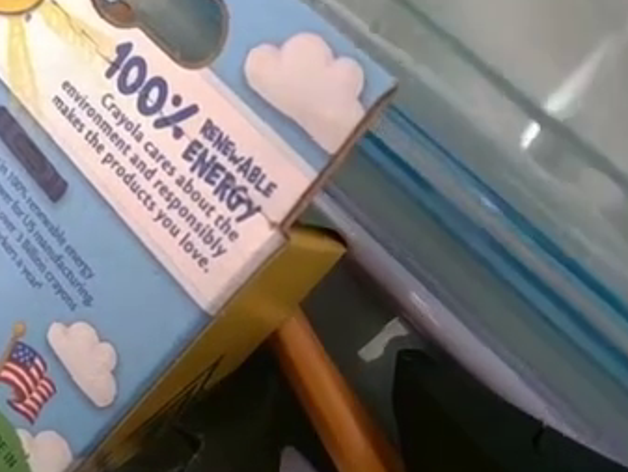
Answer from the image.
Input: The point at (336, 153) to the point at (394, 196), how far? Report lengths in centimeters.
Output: 4
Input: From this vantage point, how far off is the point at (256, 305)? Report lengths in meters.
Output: 0.08
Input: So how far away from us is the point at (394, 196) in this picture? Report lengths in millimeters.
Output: 112
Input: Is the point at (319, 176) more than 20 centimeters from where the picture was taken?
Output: no
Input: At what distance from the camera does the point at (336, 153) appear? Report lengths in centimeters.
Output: 7
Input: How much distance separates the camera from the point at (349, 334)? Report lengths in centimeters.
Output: 11
